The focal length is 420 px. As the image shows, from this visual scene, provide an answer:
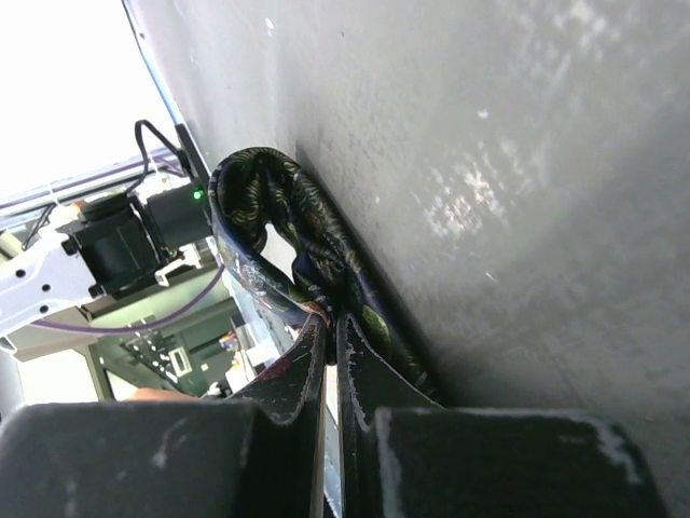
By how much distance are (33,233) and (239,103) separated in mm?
661

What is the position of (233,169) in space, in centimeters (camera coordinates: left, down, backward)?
(3.5, -2.9, -13.2)

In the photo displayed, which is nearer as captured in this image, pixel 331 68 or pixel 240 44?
pixel 331 68

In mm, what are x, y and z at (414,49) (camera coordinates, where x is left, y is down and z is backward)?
(-11, -35, -68)

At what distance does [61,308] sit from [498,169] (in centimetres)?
41.5

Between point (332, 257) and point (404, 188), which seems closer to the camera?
point (404, 188)

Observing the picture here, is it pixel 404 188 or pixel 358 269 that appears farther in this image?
pixel 358 269

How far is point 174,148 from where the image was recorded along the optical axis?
490 millimetres

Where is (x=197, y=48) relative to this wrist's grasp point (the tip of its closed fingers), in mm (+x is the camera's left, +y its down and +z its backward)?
(77, -138, -82)

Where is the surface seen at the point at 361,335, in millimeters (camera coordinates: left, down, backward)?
(-5, 20, -119)

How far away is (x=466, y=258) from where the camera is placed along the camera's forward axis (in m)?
0.08

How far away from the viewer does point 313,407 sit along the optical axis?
0.07 meters

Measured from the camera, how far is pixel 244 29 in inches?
5.66

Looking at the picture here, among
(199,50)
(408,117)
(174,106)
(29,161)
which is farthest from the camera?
(29,161)

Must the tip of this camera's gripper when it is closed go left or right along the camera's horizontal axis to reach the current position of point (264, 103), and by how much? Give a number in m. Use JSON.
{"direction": "left", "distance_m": 0.026}

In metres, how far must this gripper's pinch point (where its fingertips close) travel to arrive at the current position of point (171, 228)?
0.33

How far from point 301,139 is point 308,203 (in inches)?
0.84

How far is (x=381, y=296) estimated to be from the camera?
123 mm

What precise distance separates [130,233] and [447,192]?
15.64 inches

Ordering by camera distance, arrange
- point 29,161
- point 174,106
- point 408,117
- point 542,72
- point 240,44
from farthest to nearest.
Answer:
point 29,161 → point 174,106 → point 240,44 → point 408,117 → point 542,72

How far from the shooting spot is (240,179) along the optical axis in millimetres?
135

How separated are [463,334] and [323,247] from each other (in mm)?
56

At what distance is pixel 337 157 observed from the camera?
0.12 meters

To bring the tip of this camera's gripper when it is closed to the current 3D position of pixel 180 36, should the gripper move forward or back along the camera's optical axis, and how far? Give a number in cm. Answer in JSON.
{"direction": "forward", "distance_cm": 11.5}

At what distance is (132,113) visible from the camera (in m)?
0.69

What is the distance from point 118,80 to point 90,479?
0.75m

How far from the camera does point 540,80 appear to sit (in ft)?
0.17
